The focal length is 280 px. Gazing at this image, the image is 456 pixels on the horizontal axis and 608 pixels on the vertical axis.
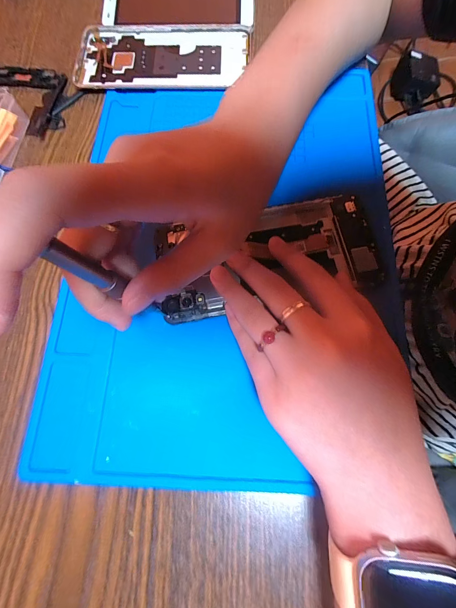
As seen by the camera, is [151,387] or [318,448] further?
[151,387]

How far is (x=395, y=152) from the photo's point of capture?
0.453 meters

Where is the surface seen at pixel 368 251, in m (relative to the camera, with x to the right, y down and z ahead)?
(0.096, -0.037, 0.183)

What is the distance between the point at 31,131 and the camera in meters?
0.226

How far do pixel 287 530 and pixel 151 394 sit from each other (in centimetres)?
10.5

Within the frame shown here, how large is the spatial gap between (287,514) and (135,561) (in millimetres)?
84

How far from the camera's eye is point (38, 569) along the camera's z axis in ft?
0.539

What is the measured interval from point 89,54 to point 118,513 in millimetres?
358

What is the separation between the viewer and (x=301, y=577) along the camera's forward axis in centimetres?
15.9

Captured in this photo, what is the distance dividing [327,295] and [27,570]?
8.51 inches

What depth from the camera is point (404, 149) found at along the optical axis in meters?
0.454

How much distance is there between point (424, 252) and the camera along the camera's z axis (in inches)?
14.19

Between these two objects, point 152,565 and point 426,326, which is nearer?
point 152,565

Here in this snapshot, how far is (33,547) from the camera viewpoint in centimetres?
16.6

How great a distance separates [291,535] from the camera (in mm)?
162

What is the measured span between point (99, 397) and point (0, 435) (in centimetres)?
6.2

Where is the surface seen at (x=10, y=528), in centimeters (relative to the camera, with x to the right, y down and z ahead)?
(-11.9, 12.1, 16.8)

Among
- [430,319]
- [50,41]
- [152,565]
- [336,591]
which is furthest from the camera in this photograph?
[430,319]

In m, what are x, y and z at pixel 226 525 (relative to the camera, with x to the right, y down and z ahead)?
(0.000, 0.119, 0.164)

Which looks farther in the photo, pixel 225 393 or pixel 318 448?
pixel 225 393

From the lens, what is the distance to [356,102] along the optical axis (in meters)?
0.217

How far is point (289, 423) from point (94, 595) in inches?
5.45

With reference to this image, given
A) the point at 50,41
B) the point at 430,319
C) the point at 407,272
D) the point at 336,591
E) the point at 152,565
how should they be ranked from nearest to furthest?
the point at 336,591, the point at 152,565, the point at 50,41, the point at 430,319, the point at 407,272
